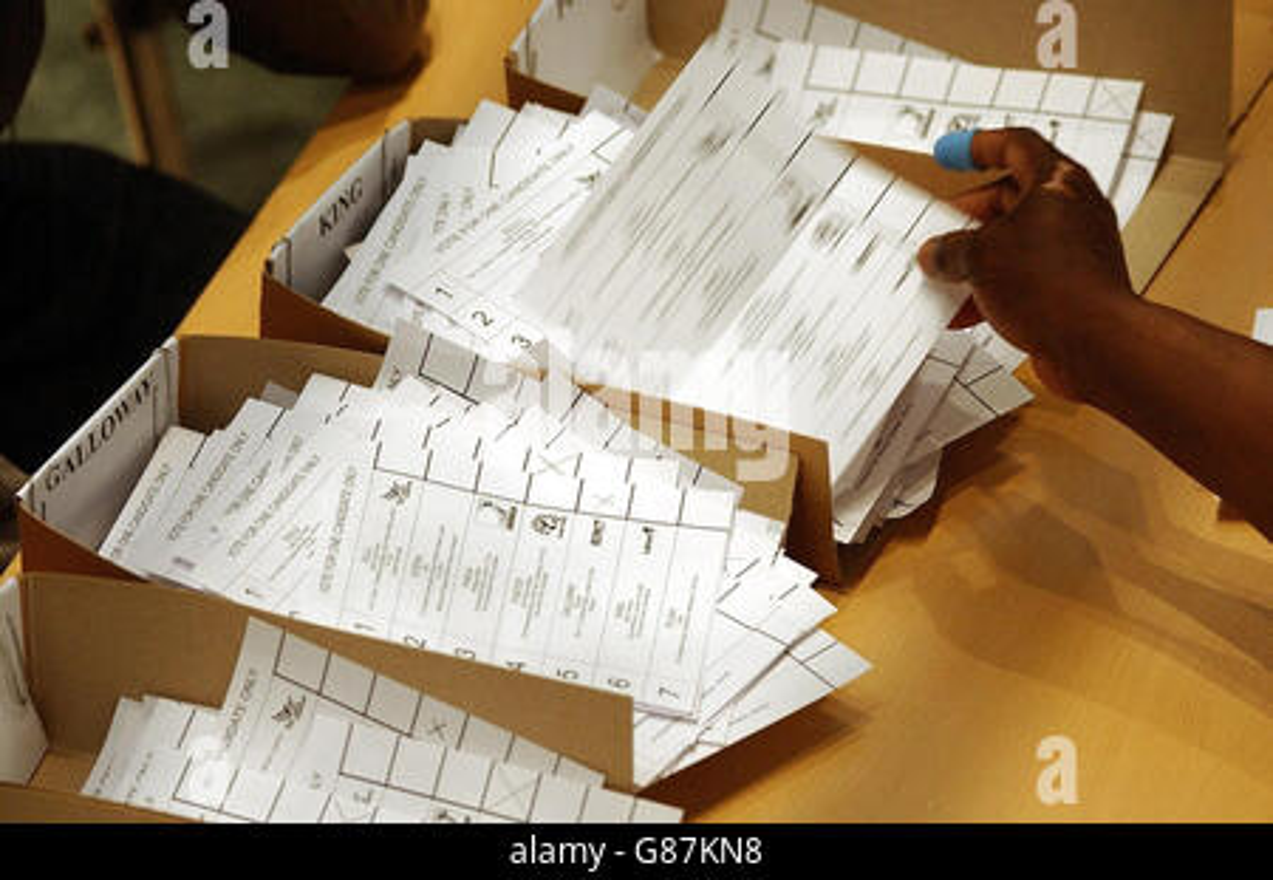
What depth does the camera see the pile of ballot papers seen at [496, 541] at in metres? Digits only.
1.25
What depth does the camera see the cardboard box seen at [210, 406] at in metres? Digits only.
1.34
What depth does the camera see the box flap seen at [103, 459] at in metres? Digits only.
1.29
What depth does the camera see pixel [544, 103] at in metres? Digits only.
1.49
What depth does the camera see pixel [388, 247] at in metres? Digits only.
1.41
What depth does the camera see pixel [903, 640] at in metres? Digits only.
1.28
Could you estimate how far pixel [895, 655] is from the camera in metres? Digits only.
1.28
